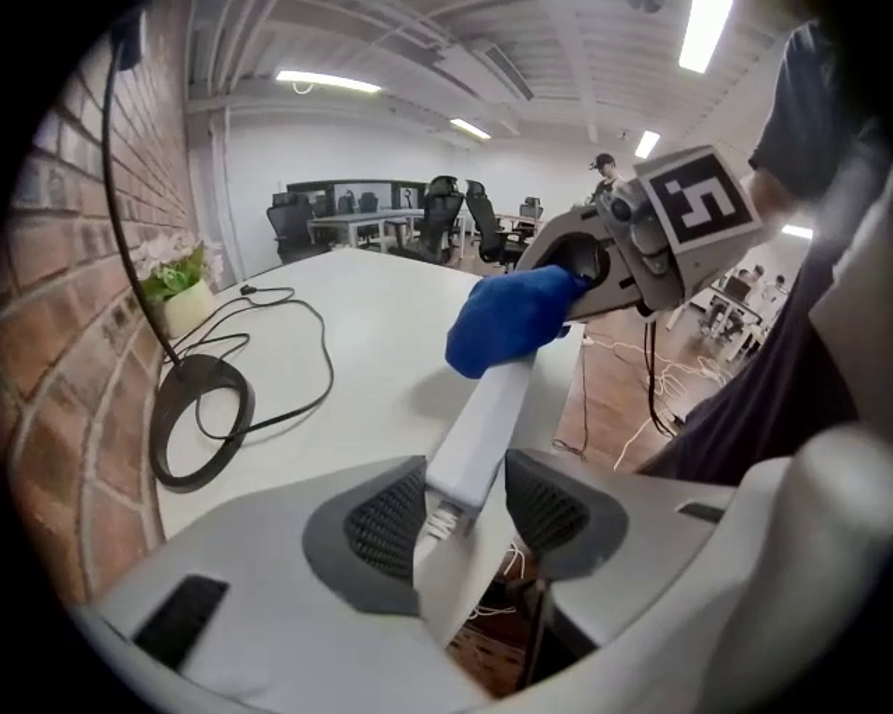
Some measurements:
How much jaw opening does the power strip at <482, 419> require? Reply in plain English.
3.0 cm wide.
What distance separates the power strip at <482, 419> from the camera? Reply in plain English.
The power strip at <482, 419> sits about 11.1 cm away.
